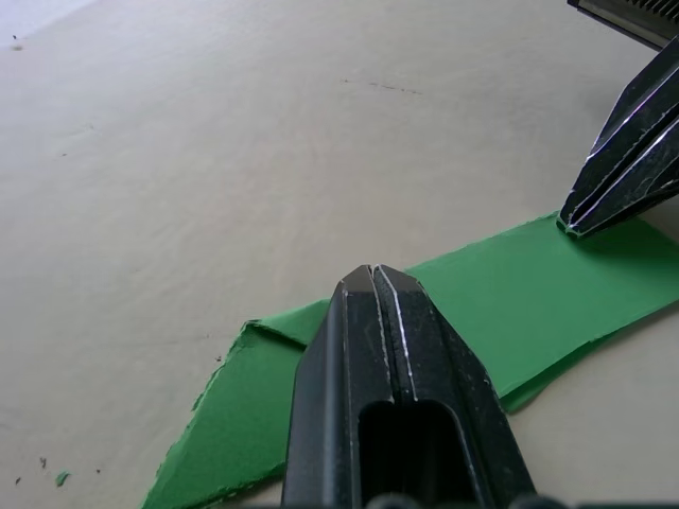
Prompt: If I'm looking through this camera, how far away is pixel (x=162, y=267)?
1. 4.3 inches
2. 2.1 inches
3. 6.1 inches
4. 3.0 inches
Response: 1

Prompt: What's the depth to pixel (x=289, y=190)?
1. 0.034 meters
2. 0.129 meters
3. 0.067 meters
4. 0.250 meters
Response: 2

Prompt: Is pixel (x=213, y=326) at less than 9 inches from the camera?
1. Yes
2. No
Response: 1

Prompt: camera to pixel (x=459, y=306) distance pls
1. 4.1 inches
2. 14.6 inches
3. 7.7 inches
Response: 1

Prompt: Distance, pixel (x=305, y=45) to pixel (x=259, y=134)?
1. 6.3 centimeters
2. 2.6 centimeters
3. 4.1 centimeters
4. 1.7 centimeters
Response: 1

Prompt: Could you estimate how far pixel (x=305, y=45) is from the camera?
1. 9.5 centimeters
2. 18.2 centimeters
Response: 2

